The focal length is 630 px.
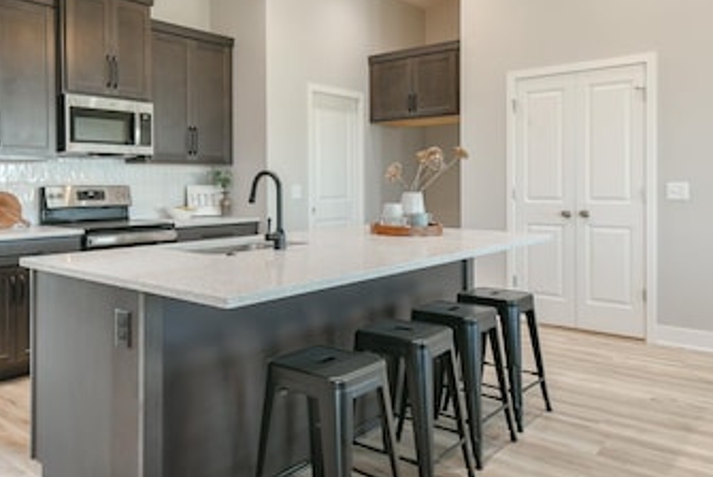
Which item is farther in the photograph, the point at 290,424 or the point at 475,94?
the point at 475,94

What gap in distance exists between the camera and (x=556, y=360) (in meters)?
4.57

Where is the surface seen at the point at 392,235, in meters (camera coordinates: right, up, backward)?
(0.16, 0.03, -3.38)

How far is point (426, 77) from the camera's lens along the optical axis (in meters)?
6.14

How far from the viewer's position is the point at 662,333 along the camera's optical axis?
5133 mm

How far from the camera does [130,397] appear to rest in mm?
1939

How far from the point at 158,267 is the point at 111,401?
463 mm

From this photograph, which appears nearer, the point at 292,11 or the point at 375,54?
the point at 292,11

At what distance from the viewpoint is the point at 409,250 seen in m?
2.72

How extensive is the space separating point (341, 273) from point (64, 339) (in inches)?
41.3

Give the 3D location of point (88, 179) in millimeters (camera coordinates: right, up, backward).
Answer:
(-2117, 457, -4653)

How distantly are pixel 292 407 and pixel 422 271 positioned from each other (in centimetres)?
113

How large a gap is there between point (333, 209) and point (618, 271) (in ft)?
7.88

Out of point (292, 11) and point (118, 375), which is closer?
point (118, 375)

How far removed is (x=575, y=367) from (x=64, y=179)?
3.77 meters

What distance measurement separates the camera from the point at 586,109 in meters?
5.25

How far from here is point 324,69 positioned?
5901mm

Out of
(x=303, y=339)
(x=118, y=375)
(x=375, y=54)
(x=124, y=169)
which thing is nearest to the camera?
(x=118, y=375)

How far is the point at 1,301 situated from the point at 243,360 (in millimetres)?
2002

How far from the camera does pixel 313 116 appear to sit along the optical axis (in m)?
5.84

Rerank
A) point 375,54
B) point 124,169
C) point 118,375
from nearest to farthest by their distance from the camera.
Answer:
point 118,375
point 124,169
point 375,54

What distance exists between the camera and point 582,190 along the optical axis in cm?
534

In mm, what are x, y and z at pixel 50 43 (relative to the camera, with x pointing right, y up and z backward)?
(-2105, 1338, -3944)
